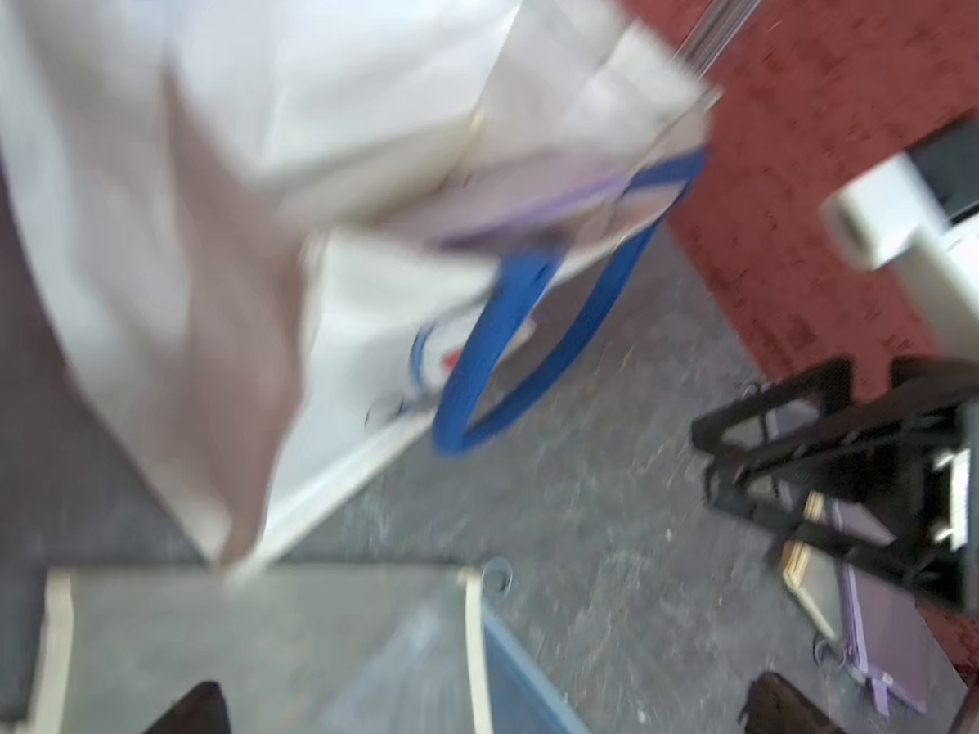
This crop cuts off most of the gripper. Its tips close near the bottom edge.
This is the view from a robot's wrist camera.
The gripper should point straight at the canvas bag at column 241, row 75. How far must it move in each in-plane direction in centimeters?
12.8cm left, 9.7cm up
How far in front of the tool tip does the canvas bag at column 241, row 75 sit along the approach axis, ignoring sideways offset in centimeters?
26.3cm
